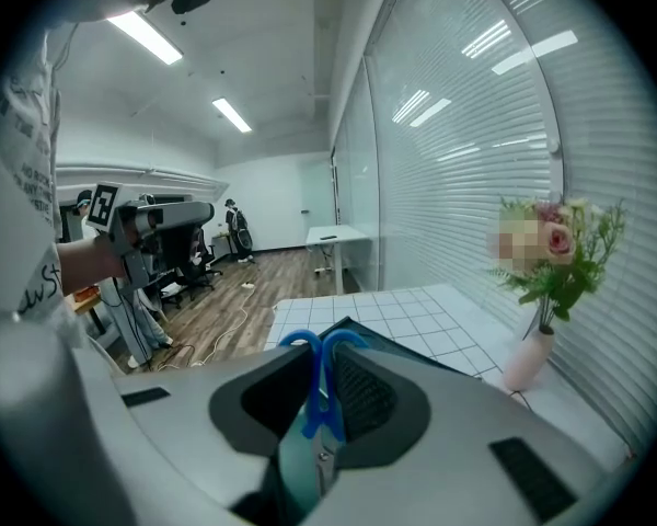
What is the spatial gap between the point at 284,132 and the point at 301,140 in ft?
1.775

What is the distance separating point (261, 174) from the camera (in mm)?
3843

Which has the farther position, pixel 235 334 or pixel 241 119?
pixel 241 119

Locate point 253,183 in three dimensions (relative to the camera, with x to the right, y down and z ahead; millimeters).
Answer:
(-1976, -2103, 3883)

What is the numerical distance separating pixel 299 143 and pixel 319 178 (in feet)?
3.596

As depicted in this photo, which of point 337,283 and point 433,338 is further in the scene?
point 337,283

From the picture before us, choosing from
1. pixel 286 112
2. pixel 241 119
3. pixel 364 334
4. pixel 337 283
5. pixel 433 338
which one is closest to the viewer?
pixel 364 334

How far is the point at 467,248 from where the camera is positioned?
466 mm

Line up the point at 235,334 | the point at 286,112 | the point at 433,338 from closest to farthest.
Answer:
1. the point at 433,338
2. the point at 235,334
3. the point at 286,112

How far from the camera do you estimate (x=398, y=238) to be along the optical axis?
3.270 feet

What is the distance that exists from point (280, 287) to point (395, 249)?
6.230 feet

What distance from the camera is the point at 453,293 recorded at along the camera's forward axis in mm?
499

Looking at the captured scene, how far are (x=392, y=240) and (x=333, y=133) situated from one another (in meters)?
3.145

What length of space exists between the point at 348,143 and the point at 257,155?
3048 mm

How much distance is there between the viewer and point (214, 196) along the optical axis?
12.367 ft

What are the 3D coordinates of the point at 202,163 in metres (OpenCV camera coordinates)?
(-3.186, -2.513, 3.171)

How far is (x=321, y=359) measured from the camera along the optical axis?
0.100 metres

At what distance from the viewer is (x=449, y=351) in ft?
0.931

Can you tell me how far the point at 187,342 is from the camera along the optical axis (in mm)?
1321

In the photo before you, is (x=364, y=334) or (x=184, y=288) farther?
(x=184, y=288)

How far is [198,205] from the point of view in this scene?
18.2 centimetres

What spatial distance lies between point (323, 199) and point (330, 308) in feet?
13.337

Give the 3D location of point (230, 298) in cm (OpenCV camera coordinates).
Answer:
(-143.8, 52.5, 218.2)
